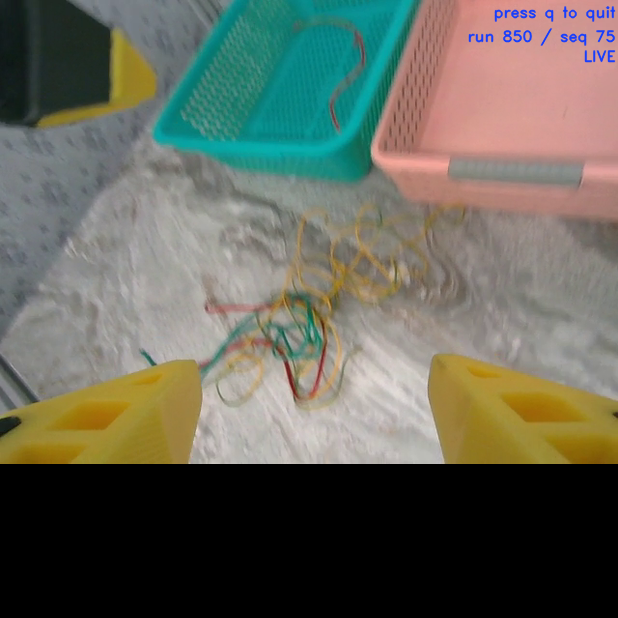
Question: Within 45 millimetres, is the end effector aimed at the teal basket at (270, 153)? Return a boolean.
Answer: true

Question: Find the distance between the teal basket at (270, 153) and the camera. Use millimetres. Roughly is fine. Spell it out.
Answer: three hundred twenty-four millimetres

